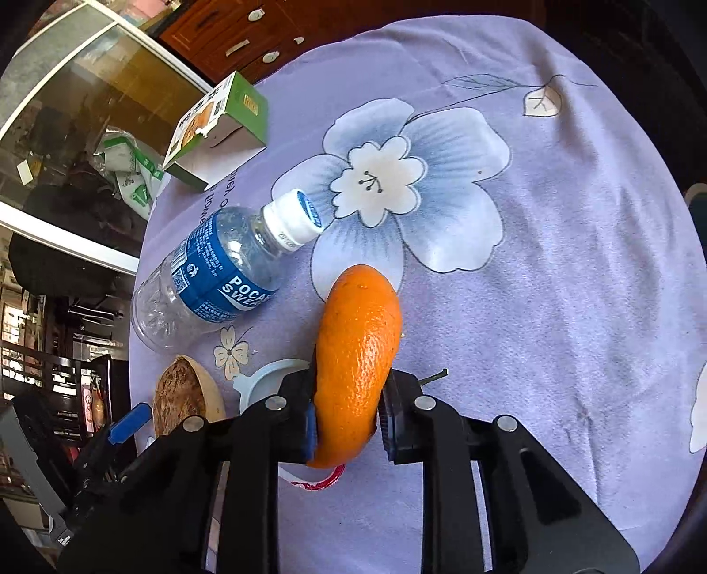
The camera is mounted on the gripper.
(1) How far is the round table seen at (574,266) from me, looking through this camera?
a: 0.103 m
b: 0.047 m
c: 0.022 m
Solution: a
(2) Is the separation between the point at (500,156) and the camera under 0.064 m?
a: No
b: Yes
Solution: a
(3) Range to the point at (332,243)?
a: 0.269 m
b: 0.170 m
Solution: b
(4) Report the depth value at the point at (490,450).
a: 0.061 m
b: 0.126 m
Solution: a
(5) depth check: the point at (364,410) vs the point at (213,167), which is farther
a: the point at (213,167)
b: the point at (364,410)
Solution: a
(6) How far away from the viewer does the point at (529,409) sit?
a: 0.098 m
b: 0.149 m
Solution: a
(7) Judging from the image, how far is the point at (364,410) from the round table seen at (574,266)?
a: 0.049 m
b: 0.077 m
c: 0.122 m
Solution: c
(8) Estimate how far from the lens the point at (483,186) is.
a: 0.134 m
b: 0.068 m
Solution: a
